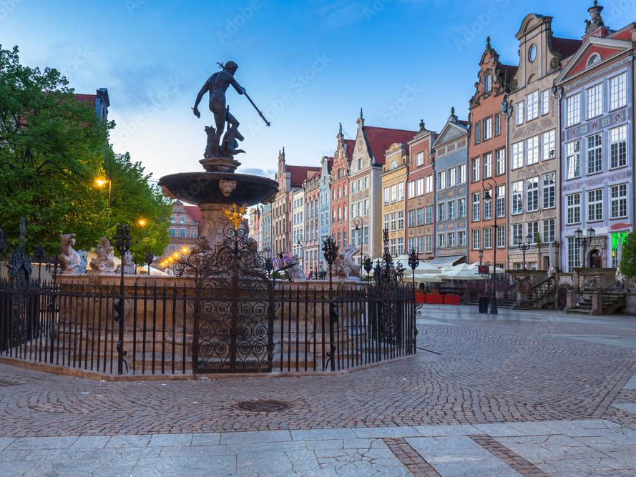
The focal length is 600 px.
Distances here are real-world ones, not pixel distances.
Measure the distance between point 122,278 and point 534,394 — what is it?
6237mm

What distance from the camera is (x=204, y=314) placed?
955 centimetres

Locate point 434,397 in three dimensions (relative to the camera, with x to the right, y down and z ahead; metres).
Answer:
(1.56, 2.13, 7.92)

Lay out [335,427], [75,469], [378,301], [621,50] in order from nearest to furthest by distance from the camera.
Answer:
[75,469] → [335,427] → [378,301] → [621,50]

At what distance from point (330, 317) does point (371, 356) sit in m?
1.94

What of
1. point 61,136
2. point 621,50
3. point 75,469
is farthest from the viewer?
point 621,50

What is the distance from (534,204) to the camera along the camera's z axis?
39174 mm

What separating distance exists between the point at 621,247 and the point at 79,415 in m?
30.8

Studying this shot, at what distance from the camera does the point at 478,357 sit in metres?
12.2

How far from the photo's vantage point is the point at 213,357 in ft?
32.2

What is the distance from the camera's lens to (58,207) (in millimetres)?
22208

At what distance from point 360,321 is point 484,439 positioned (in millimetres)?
5396

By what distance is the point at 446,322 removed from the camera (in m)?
21.7

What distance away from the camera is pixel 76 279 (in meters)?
12.5

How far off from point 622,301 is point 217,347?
24230mm

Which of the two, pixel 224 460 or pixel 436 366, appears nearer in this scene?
pixel 224 460

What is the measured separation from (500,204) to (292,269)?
3403 centimetres

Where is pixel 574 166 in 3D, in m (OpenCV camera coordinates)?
(15.54, -4.38, 35.84)

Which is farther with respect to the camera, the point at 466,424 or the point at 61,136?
the point at 61,136

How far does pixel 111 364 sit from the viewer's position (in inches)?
359

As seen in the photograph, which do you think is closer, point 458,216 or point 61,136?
point 61,136

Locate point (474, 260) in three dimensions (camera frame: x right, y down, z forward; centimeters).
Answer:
(1207, 171, 4563)

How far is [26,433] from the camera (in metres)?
5.90
